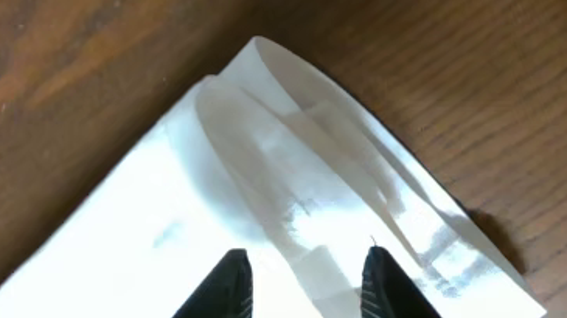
Looking at this frame, should the TCP go left to align with the white cloth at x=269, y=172? Return a boolean. -> true
How far forward along the gripper's pointing direction does the white cloth sit relative to the gripper's fingertips? Use m. -> 0.066
